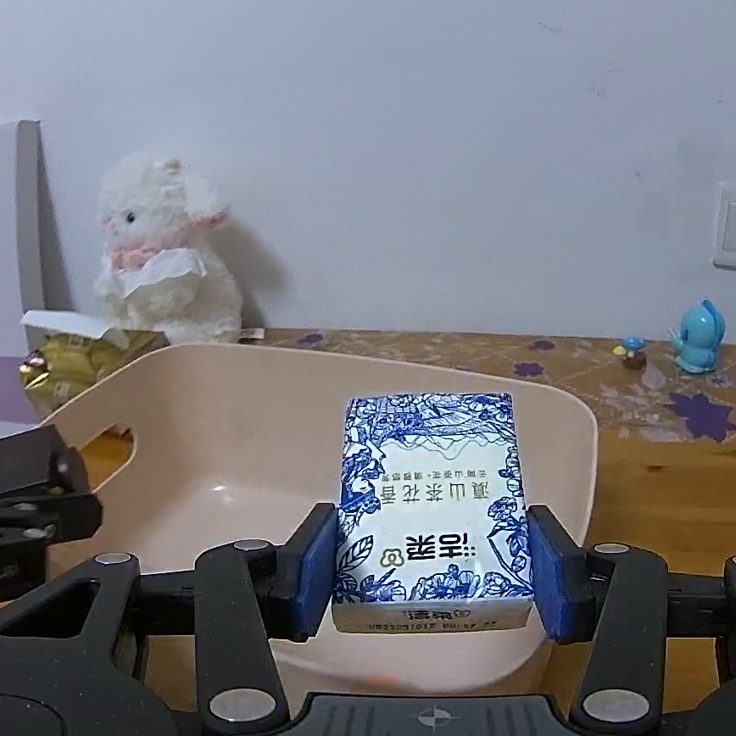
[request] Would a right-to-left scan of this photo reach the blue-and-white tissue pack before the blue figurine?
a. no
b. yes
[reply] a
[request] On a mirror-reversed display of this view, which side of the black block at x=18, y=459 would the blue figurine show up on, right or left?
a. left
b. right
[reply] a
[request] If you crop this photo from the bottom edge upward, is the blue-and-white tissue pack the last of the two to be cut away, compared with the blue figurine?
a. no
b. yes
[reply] a
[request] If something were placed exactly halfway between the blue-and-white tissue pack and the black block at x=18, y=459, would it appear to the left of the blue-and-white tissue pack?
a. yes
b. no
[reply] a
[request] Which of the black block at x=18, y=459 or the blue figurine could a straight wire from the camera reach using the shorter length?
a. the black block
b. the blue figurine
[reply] a
